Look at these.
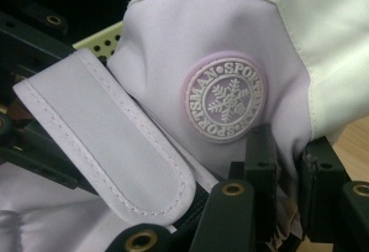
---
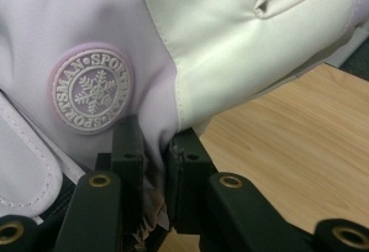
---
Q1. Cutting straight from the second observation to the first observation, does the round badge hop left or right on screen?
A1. right

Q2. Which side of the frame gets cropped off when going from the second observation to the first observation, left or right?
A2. right

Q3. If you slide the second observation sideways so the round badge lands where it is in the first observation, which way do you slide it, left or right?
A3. right

